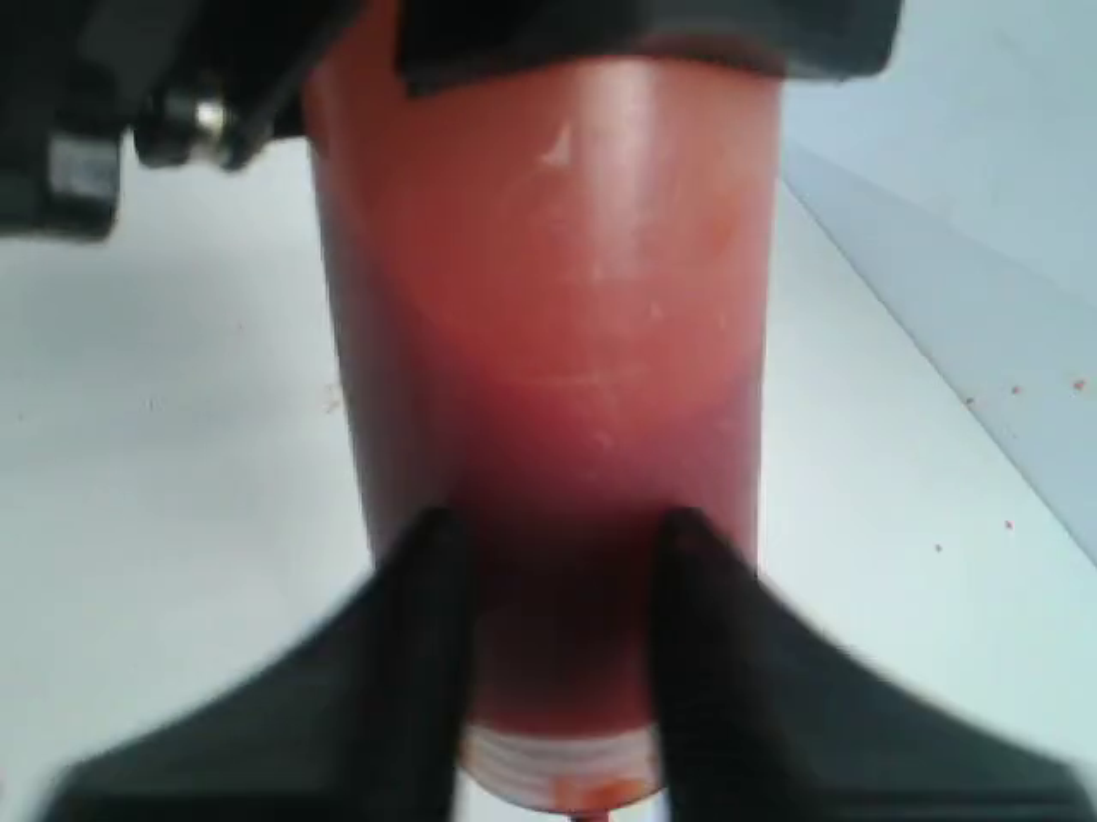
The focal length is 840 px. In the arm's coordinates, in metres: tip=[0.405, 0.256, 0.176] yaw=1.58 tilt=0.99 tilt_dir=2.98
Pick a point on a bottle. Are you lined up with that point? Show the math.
Bottle: at (549, 309)
Where the gripper would land, going straight down: (558, 613)
Gap right in the image ≈ -0.014 m
Gap up in the image ≈ 0.020 m
Image right, in the arm's axes = (cos(yaw), sin(yaw)) = (cos(1.58), sin(1.58)) = (-0.009, 1.000)
Image up, in the arm's axes = (-sin(yaw), cos(yaw)) = (-1.000, -0.009)
Move = gap right × image right + gap up × image up = -0.014 × (-0.009, 1.000) + 0.020 × (-1.000, -0.009) = (-0.020, -0.014) m
New position = tip + move = (0.405, 0.256) + (-0.020, -0.014) = (0.385, 0.242) m
Length of the move = √((-0.020)² + (-0.014)²) = 0.024 m
Lined up (within 0.02 m)? 0.024 ≥ 0.02, so no
